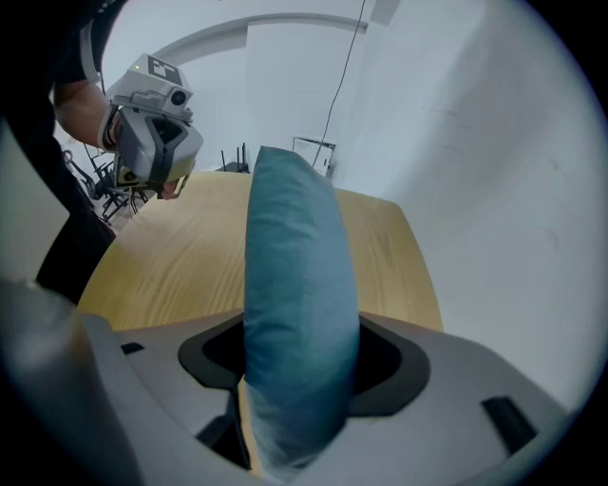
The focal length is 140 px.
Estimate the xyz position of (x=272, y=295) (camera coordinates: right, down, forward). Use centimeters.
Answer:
(-1.5, 2.4, 6.1)

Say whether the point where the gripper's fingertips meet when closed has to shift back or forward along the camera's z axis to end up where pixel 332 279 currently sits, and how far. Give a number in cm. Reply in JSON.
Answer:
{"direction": "back", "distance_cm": 4.0}

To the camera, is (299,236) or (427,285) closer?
(299,236)

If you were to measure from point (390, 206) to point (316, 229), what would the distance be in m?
0.415

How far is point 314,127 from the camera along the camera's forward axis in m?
0.775

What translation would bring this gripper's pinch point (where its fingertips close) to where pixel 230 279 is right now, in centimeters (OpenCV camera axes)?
(-10.3, 0.4, 8.9)

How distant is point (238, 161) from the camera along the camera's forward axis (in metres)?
1.034

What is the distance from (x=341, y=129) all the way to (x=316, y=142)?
189 millimetres

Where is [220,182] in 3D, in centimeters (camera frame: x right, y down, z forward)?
(-22.9, -16.0, 34.4)

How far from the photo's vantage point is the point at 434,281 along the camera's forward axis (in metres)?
0.207

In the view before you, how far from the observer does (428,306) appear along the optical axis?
0.677 feet

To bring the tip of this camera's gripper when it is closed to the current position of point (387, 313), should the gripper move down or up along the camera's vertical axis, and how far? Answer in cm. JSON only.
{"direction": "down", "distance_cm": 6.2}

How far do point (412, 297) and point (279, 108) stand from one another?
1.141 metres

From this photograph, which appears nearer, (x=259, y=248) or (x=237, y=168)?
(x=259, y=248)

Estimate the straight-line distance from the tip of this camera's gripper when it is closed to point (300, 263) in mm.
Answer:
60

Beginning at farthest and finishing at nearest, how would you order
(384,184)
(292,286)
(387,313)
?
(384,184) → (387,313) → (292,286)

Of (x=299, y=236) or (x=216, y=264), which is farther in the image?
(x=216, y=264)

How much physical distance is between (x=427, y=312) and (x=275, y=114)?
118.6cm

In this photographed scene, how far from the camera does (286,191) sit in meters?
0.081

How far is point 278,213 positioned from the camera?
7.5 cm

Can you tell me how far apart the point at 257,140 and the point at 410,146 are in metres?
1.042

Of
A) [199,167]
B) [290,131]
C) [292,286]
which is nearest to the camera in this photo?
[292,286]

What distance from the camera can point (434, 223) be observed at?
22.4cm

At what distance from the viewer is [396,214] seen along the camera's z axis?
366mm

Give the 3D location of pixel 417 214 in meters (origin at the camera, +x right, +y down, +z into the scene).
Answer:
(0.255, -0.062, 0.274)

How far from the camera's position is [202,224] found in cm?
25.0

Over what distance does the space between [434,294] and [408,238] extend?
0.147 m
